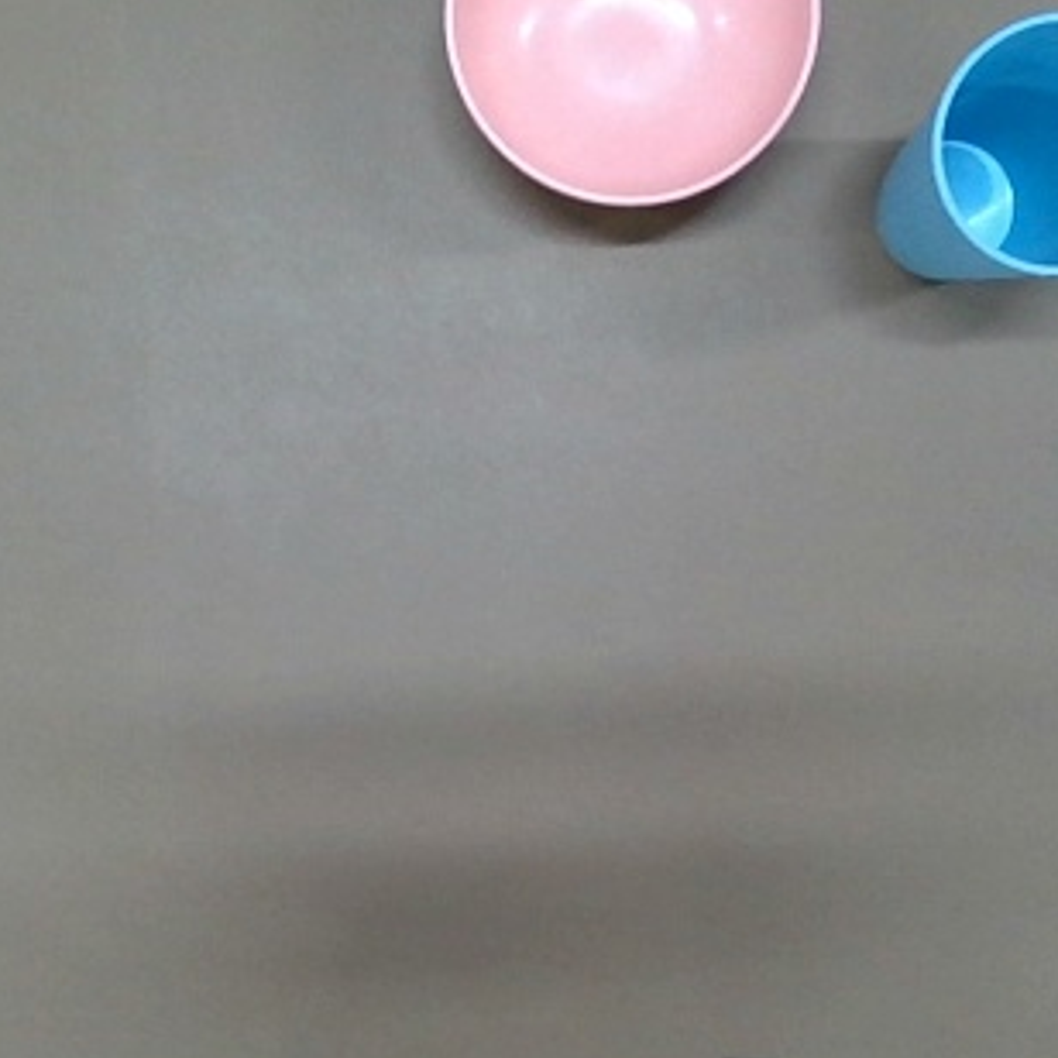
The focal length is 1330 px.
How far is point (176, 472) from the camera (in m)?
0.55
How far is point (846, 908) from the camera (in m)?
0.56
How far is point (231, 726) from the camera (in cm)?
56.1
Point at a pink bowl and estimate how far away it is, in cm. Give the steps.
Location: (633, 15)
Edge pixels: (444, 13), (822, 13)
Apparent span = 822 - 444 = 378 px
True span ≈ 13.6 cm
Depth = focal length * true span / apparent span = 1330 * 13.6 / 378 = 47.9 cm
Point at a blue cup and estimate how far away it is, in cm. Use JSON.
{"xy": [1039, 149], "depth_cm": 50.1}
